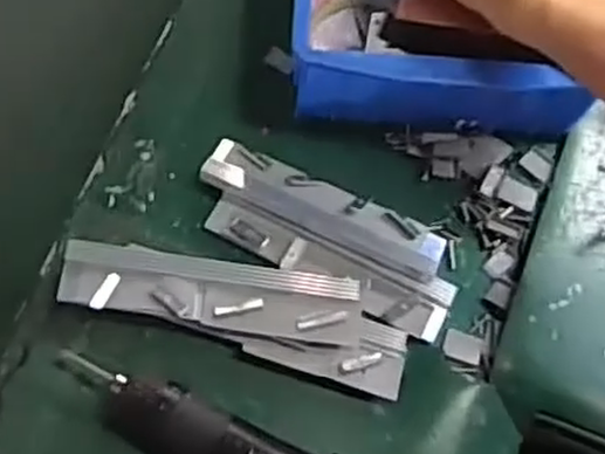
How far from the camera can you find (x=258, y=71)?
0.601 meters

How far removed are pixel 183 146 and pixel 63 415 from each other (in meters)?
0.194

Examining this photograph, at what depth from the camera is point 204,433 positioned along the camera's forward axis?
1.506ft

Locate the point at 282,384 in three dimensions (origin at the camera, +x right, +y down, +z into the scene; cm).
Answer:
(-1.2, 9.3, 49.8)

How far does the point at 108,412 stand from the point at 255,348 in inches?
3.68

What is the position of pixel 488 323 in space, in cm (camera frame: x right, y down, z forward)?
(11.4, 6.0, 53.6)

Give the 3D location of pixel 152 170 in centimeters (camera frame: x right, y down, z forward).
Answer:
(-10.0, -3.8, 55.8)

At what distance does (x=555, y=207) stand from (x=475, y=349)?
113 millimetres

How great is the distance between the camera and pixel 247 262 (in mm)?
528

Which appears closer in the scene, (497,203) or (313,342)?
(313,342)

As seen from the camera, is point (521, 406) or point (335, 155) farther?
point (335, 155)

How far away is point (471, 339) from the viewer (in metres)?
0.532

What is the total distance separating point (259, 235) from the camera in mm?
537

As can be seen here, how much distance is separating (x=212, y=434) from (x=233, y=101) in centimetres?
23.9

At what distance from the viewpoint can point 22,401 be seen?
19.05 inches

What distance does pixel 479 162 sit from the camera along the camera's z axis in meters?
0.580

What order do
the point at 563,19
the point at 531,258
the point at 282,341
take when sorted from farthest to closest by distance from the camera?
1. the point at 531,258
2. the point at 282,341
3. the point at 563,19

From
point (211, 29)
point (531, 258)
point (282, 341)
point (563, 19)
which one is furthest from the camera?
point (211, 29)

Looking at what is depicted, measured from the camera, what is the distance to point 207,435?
0.459m

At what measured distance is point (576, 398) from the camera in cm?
52.6

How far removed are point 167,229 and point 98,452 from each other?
146 millimetres

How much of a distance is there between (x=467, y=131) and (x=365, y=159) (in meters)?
0.070

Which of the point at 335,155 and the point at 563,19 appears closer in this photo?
the point at 563,19
